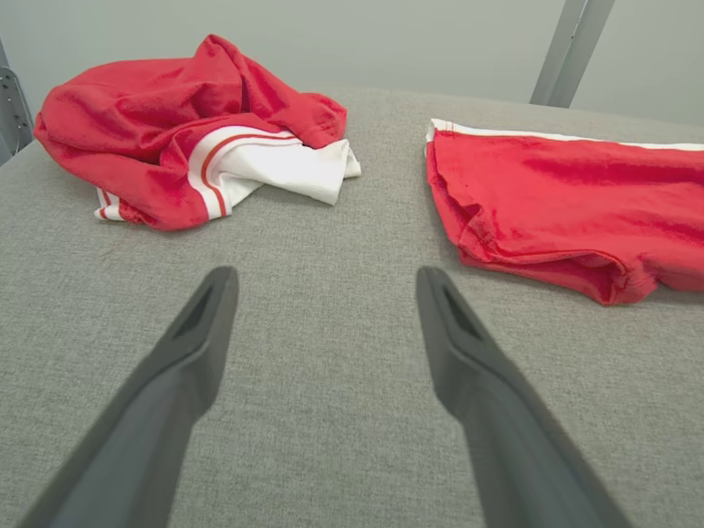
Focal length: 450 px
i need the depth for the point at (275, 288)
In cm, please. Answer in a sentence.

In this image, the depth of the point at (275, 288) is roughly 24.9 centimetres.

How far away from the viewer does the point at (104, 515) sit? In cm, please. Answer in a sentence.

The camera sees the point at (104, 515) at a depth of 5.5 centimetres.

In terms of distance from the camera, does the point at (596, 526) exceed the point at (294, 197)? True or false?

False.

What is the direct line distance between the point at (104, 515) and the point at (294, 197)? In cm, please. Answer in a sentence.

In the real scene, the point at (104, 515) and the point at (294, 197) are separated by 26.4 centimetres, point to point.

Depth estimate for the point at (291, 34), please. In cm, please. Answer in a sentence.

The point at (291, 34) sits 74.1 centimetres from the camera.

Estimate depth: the point at (8, 87). In cm, please. Answer in a sentence.

From the viewpoint of this photo, the point at (8, 87) is 77.1 centimetres away.

How far into the scene is the point at (239, 228), counting from the camera? In cm, please. Answer in a sentence.

The z-distance from the camera to the point at (239, 228) is 27.8 centimetres.

